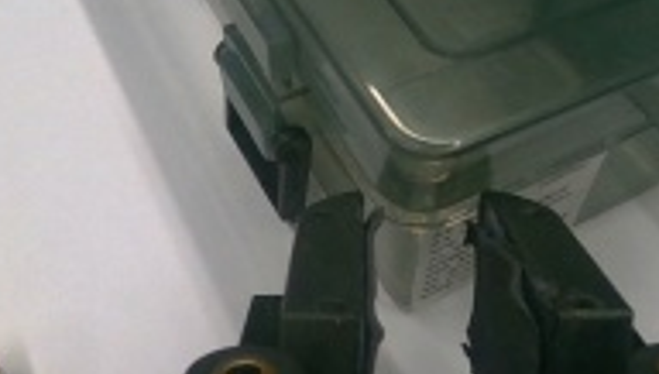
The point at <338, 42> — depth?
A: 0.06 m B: 0.11 m
=> B: 0.11 m
Which would the camera see as farther away: the point at <87, 331> or the point at <49, 108>?
A: the point at <87, 331> B: the point at <49, 108>
=> B: the point at <49, 108>
how far away is the point at <588, 5> from the camera in this shot
A: 0.23 m B: 0.11 m
=> B: 0.11 m
How far does the point at <338, 42> sit from the point at <588, 5>? [metres] No need to be exact.
=> 0.04 m
